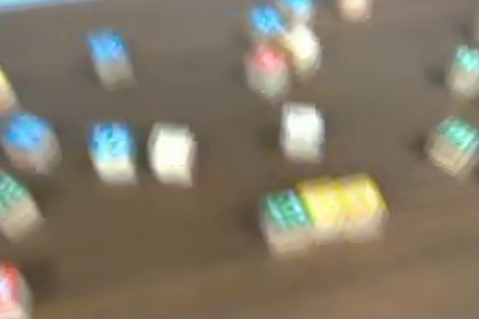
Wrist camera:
If a zoomed-in crop is centered on the green block at <284, 207> and I want it on the blue-lettered cube at <111, 137> instead, which way do I slide the crop, right or left?
left
Which direction should the blue-lettered cube at <111, 137> be nudged, left or right, to bring it sideways toward the green block at <284, 207> in the picture?
right
If the screen darkens row by row starting at the bottom, which of the green block at <284, 207> or the blue-lettered cube at <111, 137> goes dark first?
the green block
